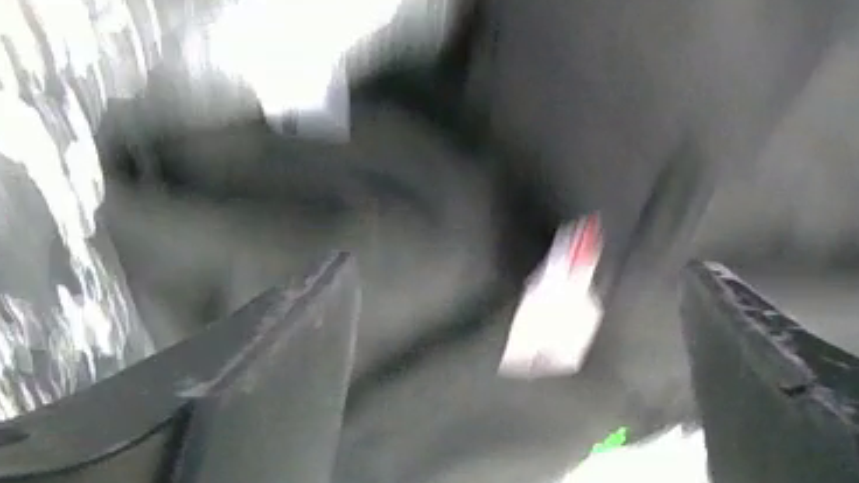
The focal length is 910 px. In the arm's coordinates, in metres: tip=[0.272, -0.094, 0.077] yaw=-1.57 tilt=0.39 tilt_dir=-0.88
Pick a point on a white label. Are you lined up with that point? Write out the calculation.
White label: pixel (552, 295)
Going straight down, the gripper lands at: (429, 75)
Offset right in the image ≈ 0.031 m
Offset up in the image ≈ -0.076 m
Image right, in the arm's axes = (cos(yaw), sin(yaw)) = (cos(-1.57), sin(-1.57)) = (0.001, -1.000)
Image up, in the arm's axes = (-sin(yaw), cos(yaw)) = (1.000, 0.001)
Move = offset right × image right + offset up × image up = 0.031 × (0.001, -1.000) + (-0.076) × (1.000, 0.001) = (-0.076, -0.031) m
Goal = tip + move = (0.272, -0.094) + (-0.076, -0.031) = (0.196, -0.125) m
Length of the move = √((-0.076)² + (-0.031)²) = 0.082 m
Lined up (within 0.02 m)? 0.082 ≥ 0.02, so no
